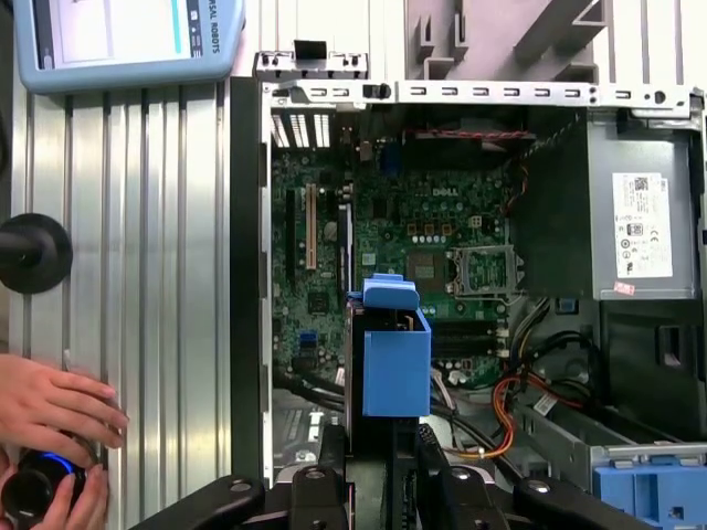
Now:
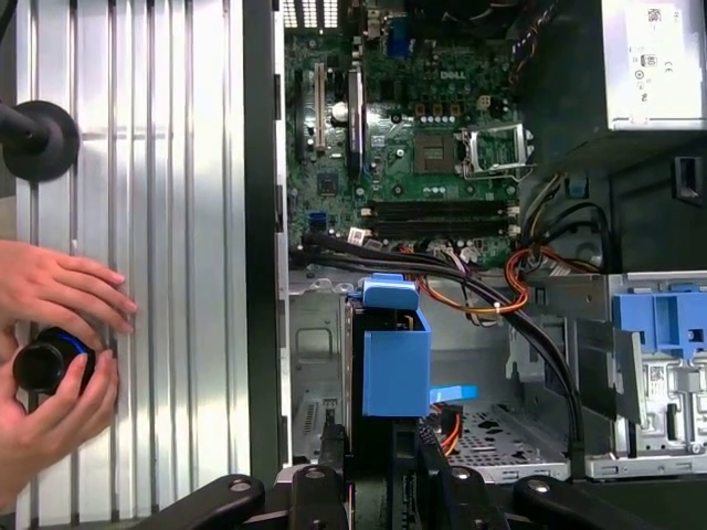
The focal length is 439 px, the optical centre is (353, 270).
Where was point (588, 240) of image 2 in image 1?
[576, 356]
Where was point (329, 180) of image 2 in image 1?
[320, 299]
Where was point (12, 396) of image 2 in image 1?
[1, 516]
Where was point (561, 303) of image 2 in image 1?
[546, 444]
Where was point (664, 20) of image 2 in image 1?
[651, 189]
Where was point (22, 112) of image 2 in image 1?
[16, 229]
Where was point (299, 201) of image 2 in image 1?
[290, 320]
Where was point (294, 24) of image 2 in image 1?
[286, 144]
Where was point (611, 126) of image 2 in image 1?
[596, 296]
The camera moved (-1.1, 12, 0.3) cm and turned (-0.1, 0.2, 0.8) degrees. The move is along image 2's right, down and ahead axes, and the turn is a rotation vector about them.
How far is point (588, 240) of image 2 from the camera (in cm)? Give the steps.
Match in image 1: (576, 356)
Lens distortion: small
Without the rotation = (576, 356) rotated by (0.1, -0.2, -0.8) degrees = (575, 352)
Parallax in y = 352 - 240 = 112 px
Pixels from centre = 352 - 270 = 82 px
Depth = (focal length * move down - pixels from centre * move ahead) / parallax = (439 * 12 - 82 * 0.3) / 112 = (5268 - 24.6) / 112 = 5243.4 / 112 = 46.8 cm
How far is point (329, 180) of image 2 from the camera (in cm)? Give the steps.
Match in image 1: (320, 299)
Lens distortion: small
Without the rotation = (320, 299) rotated by (0.1, -0.2, -0.8) degrees = (319, 299)
Parallax in y = 299 - 180 = 119 px
Pixels from centre = 299 - 270 = 29 px
Depth = (focal length * move down - pixels from centre * move ahead) / parallax = (439 * 12 - 29 * 0.3) / 119 = (5268 - 8.7) / 119 = 5259.3 / 119 = 44.2 cm
